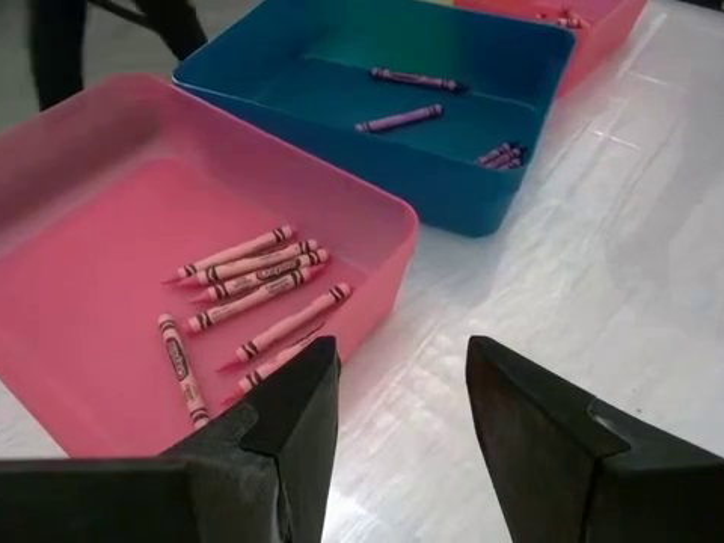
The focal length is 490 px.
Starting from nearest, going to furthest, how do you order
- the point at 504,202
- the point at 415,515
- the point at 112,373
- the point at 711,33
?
1. the point at 415,515
2. the point at 112,373
3. the point at 504,202
4. the point at 711,33

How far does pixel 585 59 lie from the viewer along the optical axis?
0.436 m

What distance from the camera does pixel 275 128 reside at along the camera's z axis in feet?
1.094

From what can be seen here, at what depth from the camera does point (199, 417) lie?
24.5 cm

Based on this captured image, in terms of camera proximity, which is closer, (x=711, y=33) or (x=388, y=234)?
(x=388, y=234)

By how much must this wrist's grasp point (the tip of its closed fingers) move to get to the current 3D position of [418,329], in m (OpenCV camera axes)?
(0.025, 0.014, 0.182)

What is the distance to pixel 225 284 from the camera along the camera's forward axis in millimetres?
298

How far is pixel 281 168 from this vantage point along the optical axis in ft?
1.051

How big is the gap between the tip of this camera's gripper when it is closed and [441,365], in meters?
0.173

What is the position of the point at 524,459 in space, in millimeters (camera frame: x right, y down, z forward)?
(25, 30, 77)

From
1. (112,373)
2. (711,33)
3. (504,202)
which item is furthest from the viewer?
(711,33)

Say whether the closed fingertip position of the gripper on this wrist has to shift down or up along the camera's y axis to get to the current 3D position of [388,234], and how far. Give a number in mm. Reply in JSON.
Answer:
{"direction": "up", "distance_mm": 42}

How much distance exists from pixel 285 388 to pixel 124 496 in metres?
0.044

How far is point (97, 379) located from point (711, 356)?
0.350 metres

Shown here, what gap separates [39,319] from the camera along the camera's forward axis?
29.0 centimetres

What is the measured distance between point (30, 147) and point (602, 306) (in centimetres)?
38.7

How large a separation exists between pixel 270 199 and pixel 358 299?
0.464 feet

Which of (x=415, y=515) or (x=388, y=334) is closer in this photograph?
(x=415, y=515)

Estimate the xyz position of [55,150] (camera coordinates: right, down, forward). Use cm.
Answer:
(-21.4, -8.5, 33.7)

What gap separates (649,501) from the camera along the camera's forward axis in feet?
0.159

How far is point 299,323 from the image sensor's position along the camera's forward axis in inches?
11.14

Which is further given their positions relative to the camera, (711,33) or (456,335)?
(711,33)

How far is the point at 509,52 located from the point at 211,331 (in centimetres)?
32.7

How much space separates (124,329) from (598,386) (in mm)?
273

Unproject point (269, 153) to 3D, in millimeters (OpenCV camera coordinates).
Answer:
(-60, -77, 318)

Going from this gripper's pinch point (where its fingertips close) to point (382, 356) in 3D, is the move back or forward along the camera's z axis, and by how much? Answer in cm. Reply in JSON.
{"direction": "forward", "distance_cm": 16.9}

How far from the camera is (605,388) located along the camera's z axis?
26.9 centimetres
